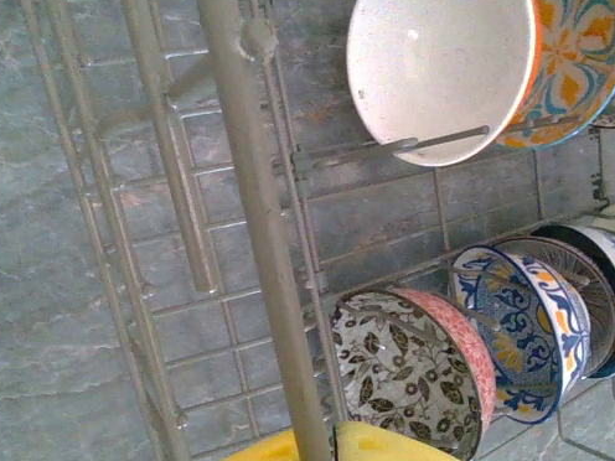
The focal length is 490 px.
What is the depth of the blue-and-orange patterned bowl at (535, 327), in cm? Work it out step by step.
True span: about 9.8 cm
Edge pixels: (503, 253), (559, 404)
Span in the image = sqrt((559 - 503)^2 + (404 - 253)^2) = 161 px
Distance = focal length * true span / span in the image = 490 * 9.8 / 161 = 29.8 cm
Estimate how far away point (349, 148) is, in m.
0.349
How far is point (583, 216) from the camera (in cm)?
49.3
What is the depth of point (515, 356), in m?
0.313
